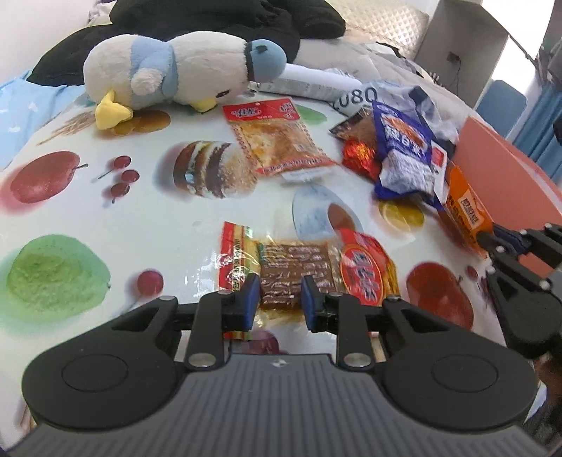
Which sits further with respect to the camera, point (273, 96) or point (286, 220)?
point (273, 96)

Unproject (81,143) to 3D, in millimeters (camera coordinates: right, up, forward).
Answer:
(-222, 86, 223)

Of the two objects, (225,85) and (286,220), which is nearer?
(286,220)

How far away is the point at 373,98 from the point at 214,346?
446 mm

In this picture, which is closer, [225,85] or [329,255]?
[329,255]

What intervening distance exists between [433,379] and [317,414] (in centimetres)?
2.9

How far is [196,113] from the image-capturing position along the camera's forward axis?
1.040 feet

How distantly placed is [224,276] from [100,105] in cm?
23.0

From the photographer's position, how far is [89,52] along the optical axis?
0.323 metres

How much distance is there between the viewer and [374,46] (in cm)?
100.6

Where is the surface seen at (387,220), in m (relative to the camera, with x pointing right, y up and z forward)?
(0.112, -0.001, 0.258)

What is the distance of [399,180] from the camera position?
284 millimetres

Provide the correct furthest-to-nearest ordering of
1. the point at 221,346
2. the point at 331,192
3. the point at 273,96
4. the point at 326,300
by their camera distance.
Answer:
the point at 273,96 → the point at 331,192 → the point at 326,300 → the point at 221,346

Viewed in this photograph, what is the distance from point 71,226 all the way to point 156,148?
127 mm

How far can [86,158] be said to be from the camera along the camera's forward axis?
21.0cm

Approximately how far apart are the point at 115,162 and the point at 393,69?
0.751 metres

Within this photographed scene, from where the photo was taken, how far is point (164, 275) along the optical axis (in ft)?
0.511

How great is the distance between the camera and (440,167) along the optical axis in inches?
13.46

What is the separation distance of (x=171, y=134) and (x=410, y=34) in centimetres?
201.7

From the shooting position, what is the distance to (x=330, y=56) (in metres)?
0.519

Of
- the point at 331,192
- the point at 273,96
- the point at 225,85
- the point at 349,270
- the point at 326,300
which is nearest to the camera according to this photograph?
the point at 326,300

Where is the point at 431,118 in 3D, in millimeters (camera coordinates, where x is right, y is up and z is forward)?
(263, 176, 376)

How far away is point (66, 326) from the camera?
0.349ft
